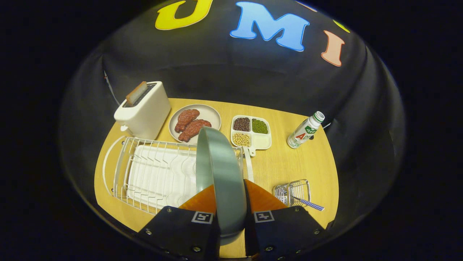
From the camera's point of view, is the small bottle located at (305, 130) more than 22 centimetres away? Return a boolean. Answer: True
Depth of the dish rack located at (152, 174) from the viewer in cm? Answer: Approx. 28.5 centimetres
Find the distance between the spot at (265, 77) and the camera. I need it in cm. Answer: Approx. 50.3 centimetres
How much distance separates the camera from the wooden table located at (289, 163) in cm? Answer: Approx. 40.3 centimetres
